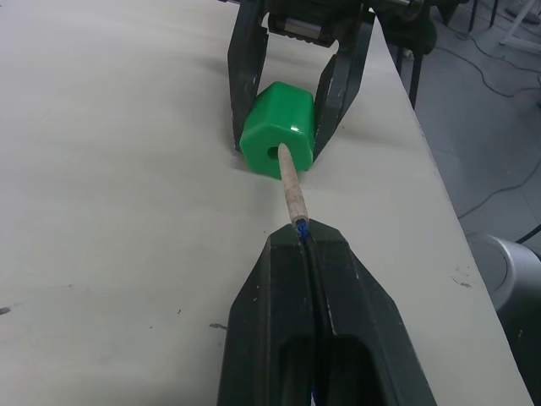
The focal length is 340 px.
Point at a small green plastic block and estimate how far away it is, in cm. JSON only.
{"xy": [281, 117], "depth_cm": 13.8}
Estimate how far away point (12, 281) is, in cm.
10.0
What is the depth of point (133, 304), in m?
0.102
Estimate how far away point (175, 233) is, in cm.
12.2
